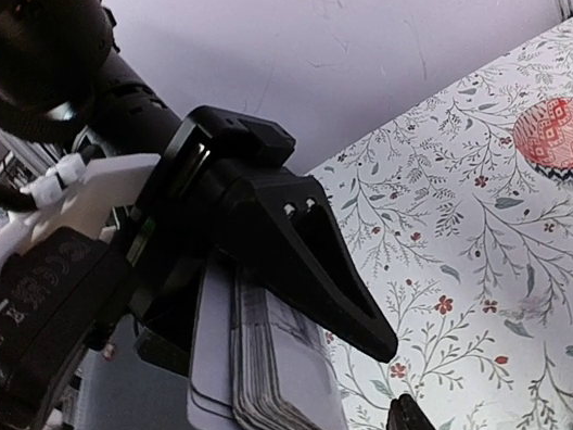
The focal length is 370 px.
Getting the TCP in line with the pink patterned dish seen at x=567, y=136 takes 0.271 metres right and 0.022 metres up.
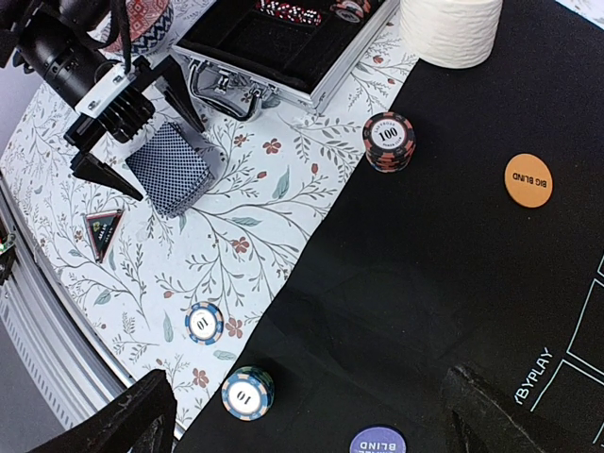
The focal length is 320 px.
Getting the TCP in line with the case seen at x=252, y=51 takes 0.056 metres left and 0.125 metres up.
